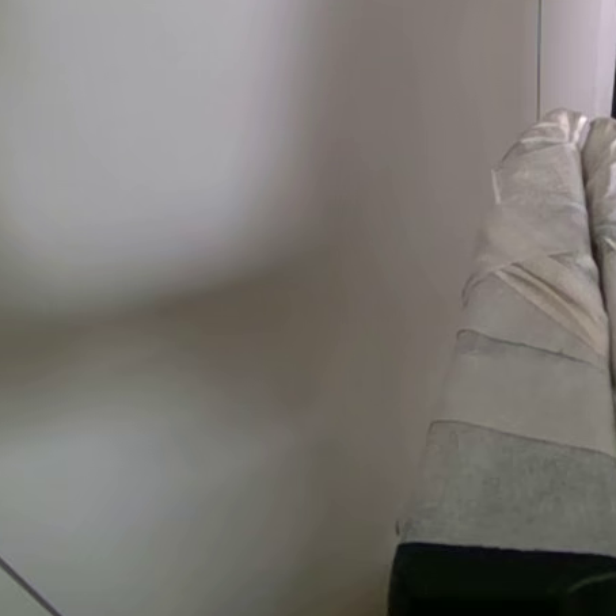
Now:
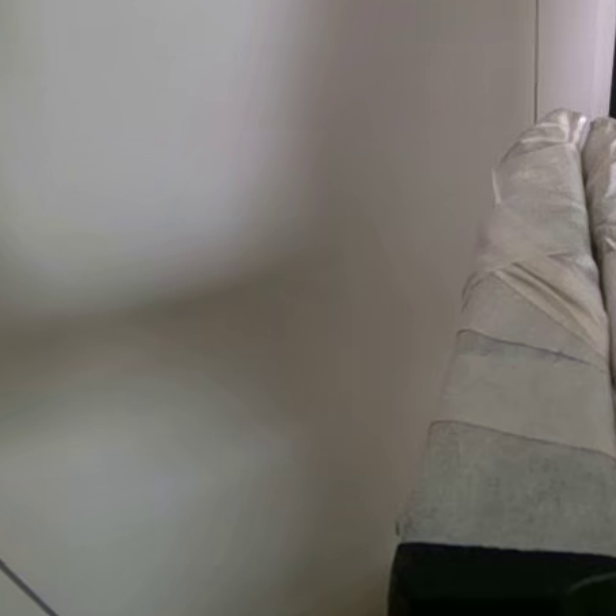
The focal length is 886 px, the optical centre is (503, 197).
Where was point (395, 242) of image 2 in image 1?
[397, 240]
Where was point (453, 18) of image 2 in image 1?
[456, 15]
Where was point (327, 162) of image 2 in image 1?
[329, 160]
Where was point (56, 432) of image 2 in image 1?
[56, 431]
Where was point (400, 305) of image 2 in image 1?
[402, 304]
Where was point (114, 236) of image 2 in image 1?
[115, 235]
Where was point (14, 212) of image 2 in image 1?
[13, 211]
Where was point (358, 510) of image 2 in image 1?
[359, 508]
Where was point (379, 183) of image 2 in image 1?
[380, 182]
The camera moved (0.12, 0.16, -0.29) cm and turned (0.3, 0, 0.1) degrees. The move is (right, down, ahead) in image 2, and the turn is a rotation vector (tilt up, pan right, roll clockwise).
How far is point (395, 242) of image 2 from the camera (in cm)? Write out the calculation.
In image 1: (397, 240)
Lens distortion: small
Corrected for the turn = (397, 240) rotated by (-0.3, 0, -0.1) degrees = (397, 245)
Disparity in y = 245 - 242 = 3 px, too small to triangulate
Depth by eye ≈ 60.6 cm
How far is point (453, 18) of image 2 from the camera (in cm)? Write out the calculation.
In image 1: (456, 15)
Lens distortion: small
Corrected for the turn = (456, 15) rotated by (-0.3, 0, -0.1) degrees = (456, 20)
Disparity in x = 456 - 453 = 3 px, too small to triangulate
Depth by eye ≈ 51.4 cm
